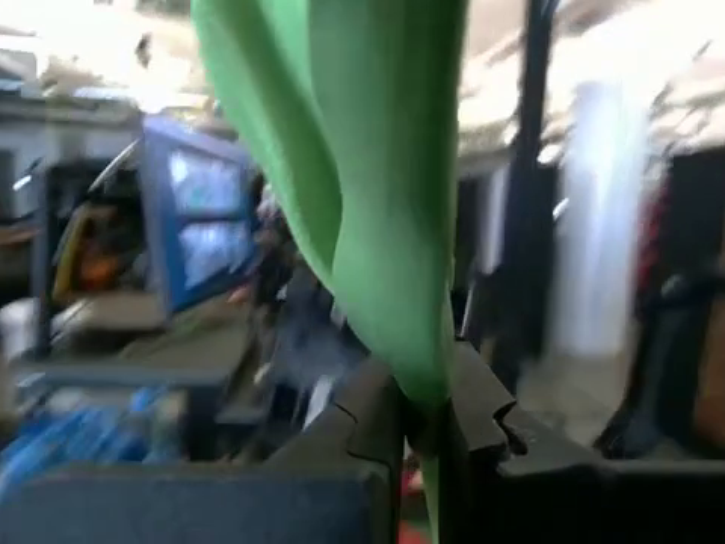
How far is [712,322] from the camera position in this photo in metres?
2.39

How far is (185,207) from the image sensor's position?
1.08 meters

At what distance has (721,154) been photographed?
7.751 feet

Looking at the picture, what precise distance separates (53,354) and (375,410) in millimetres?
1198

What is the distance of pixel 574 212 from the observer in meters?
3.98

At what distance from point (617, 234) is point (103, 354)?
395.0 cm

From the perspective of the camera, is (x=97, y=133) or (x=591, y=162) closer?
(x=591, y=162)

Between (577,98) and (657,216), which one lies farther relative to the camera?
(577,98)

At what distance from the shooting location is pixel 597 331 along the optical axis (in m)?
4.11

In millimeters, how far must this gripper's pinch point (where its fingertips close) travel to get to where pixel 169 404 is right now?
1026

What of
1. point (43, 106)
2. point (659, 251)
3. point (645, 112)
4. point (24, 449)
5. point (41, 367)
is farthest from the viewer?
point (43, 106)

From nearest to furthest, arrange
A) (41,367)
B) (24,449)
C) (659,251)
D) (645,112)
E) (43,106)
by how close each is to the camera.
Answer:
(24,449) → (41,367) → (659,251) → (645,112) → (43,106)

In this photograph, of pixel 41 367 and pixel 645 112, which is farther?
pixel 645 112

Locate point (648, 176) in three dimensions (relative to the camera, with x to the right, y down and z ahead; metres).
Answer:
(2.328, -0.779, 3.955)

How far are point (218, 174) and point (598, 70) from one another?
12.720ft

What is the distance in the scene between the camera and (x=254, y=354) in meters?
1.27

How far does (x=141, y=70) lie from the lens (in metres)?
4.72

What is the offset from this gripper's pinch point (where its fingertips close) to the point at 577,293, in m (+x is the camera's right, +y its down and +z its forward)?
(1.779, 0.164, 3.944)

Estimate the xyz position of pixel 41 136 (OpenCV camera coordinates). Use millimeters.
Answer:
(-2998, -1260, 4544)

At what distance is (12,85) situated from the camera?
4.40 m

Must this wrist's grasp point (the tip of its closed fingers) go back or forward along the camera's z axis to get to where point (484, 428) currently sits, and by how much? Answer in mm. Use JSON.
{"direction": "back", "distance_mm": 43}

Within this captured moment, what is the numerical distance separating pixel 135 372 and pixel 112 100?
179.98 inches

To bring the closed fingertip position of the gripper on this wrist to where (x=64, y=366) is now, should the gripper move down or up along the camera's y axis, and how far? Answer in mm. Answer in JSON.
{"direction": "down", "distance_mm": 174}

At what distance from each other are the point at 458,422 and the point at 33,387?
116.6 centimetres

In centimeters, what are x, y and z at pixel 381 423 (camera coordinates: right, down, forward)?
(0.3, 2.1, 6.8)

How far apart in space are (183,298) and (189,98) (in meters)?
4.41

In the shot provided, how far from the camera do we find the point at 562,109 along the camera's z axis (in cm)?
400.0
